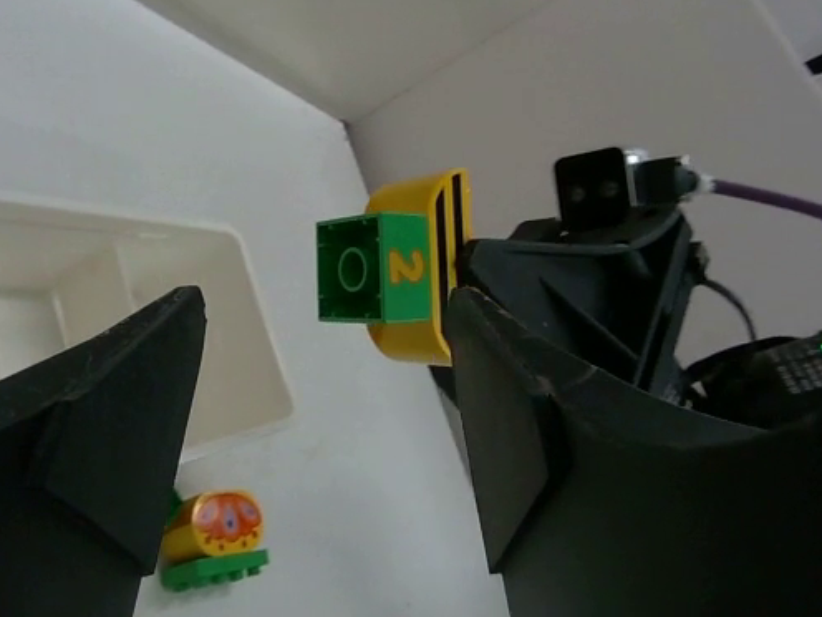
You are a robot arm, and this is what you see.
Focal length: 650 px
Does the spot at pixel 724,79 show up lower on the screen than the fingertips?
no

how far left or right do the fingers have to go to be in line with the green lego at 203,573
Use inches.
3.4 to the left

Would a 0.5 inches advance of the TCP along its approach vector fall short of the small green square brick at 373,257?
yes

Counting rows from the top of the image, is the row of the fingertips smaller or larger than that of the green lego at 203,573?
smaller

